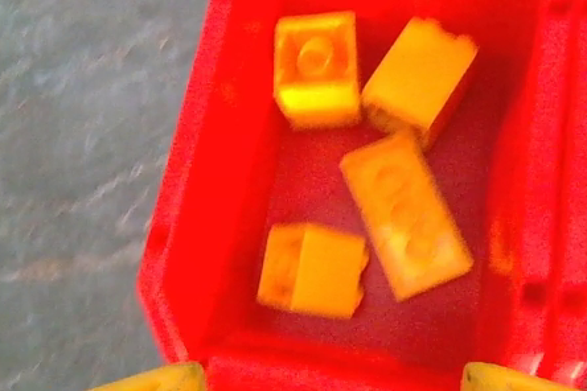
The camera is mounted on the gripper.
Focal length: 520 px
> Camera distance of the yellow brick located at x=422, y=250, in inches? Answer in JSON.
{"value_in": 8.1}
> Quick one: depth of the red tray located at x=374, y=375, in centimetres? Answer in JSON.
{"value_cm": 18.6}
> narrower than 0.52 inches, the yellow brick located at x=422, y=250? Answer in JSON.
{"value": false}
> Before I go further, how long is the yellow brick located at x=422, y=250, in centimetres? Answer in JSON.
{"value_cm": 6.4}
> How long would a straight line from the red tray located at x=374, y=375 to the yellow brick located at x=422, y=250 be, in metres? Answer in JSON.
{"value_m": 0.052}
